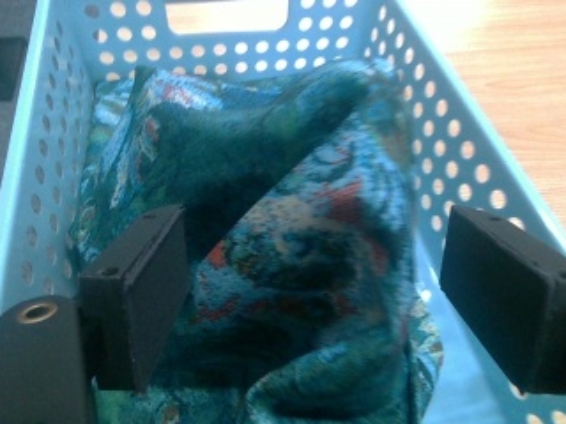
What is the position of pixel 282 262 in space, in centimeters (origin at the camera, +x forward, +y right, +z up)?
(10.1, 0.0, -1.3)

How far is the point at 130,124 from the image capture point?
0.148 meters

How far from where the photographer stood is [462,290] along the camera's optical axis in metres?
0.089

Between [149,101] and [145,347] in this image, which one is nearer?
[145,347]

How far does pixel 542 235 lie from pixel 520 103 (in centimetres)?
21.7

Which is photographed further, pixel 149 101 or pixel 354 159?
pixel 149 101

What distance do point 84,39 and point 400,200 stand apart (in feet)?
0.783

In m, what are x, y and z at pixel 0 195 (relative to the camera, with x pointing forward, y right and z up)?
(0.140, -0.104, 0.006)

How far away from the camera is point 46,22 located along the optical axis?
0.197 meters

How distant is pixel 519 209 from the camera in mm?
165

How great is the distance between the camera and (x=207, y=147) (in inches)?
4.55

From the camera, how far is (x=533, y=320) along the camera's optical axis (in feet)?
0.224

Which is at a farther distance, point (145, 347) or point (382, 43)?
point (382, 43)

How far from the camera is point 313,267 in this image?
9.9cm

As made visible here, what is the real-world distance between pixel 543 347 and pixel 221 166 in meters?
0.088

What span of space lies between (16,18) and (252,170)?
1521 mm

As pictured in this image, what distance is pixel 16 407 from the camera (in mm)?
46

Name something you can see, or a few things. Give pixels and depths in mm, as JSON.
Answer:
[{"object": "basket", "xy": [39, 166], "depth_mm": 163}, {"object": "cloth", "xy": [305, 257], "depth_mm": 98}]
